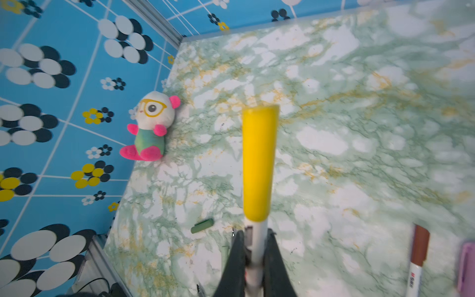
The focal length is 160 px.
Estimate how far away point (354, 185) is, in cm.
24.9
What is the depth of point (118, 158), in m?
0.576
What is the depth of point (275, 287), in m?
0.056
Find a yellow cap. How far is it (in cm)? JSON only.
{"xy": [261, 116], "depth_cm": 4.9}
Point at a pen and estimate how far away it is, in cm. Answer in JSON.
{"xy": [421, 233], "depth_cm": 20.0}
